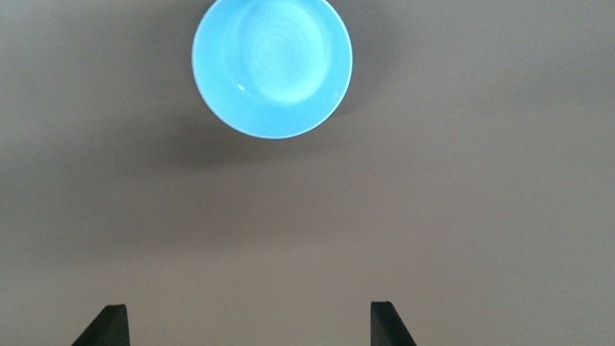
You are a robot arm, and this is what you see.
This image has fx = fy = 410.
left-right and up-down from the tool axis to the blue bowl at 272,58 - 0.009 m right and 0.124 m up
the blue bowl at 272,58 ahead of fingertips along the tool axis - 0.204 m
